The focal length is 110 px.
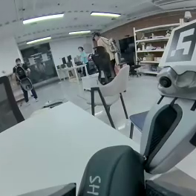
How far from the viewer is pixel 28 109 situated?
3.382 m

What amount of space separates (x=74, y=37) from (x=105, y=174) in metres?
6.820

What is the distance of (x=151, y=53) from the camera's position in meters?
4.364

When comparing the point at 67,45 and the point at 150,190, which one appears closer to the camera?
the point at 150,190

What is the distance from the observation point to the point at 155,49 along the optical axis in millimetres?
4092

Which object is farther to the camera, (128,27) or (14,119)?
(128,27)

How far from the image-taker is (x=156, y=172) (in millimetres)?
101

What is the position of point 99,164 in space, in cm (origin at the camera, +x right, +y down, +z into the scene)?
(0.1, 6.8, 10.2)

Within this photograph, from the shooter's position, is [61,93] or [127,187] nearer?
[127,187]

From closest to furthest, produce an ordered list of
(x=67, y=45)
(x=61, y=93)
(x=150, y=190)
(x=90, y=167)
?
(x=150, y=190) < (x=90, y=167) < (x=61, y=93) < (x=67, y=45)

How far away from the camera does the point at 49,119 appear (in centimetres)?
36.4

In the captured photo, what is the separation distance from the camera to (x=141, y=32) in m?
4.432

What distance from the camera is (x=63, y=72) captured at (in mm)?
5850

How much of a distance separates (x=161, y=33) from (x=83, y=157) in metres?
5.092

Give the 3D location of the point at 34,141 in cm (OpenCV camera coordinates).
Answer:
(-17.0, 10.6, 26.2)

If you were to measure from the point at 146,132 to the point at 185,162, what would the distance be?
127.9cm

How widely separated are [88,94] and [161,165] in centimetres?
334.4

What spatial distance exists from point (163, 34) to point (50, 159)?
16.737ft

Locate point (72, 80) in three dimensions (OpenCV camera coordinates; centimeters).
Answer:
(-120.2, -84.1, 542.1)

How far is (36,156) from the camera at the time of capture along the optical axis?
0.207m

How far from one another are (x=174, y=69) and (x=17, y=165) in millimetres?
332

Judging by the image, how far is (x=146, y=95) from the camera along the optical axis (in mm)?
2791

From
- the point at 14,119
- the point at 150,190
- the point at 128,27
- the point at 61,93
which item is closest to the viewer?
the point at 150,190
